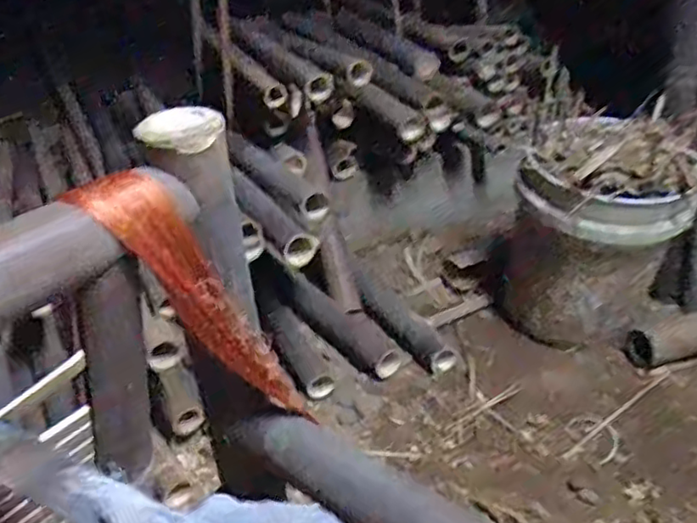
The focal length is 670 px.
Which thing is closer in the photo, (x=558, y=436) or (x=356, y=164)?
(x=558, y=436)

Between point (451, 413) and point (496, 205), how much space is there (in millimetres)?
732

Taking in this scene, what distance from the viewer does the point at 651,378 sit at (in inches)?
53.75

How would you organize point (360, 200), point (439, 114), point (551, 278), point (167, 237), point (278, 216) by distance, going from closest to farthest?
point (167, 237) < point (278, 216) < point (551, 278) < point (439, 114) < point (360, 200)

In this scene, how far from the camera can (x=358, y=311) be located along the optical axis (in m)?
1.470

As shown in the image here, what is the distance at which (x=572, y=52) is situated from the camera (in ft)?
5.164

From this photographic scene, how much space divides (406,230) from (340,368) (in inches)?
20.86

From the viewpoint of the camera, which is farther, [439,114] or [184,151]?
[439,114]

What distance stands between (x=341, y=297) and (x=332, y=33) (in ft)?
2.210

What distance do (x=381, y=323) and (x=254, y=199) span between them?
15.76 inches

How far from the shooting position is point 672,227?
3.979 ft

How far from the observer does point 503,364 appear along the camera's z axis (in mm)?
1452

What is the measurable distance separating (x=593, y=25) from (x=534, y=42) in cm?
18.3

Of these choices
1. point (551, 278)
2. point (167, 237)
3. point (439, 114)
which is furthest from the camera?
point (439, 114)

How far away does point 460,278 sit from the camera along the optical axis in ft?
5.024

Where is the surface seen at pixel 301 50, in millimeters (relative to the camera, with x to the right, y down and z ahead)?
(-122, -543, 1713)

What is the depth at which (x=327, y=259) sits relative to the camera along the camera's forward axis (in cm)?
149.1

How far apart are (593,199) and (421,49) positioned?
0.688 meters

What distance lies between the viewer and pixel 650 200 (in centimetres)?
118.3

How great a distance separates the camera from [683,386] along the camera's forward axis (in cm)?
136.1

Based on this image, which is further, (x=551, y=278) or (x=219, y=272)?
(x=551, y=278)

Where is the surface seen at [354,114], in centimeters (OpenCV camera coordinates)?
(1.2, -35.6, 162.5)

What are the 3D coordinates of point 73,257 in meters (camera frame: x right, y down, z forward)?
(-0.188, -0.003, 0.439)
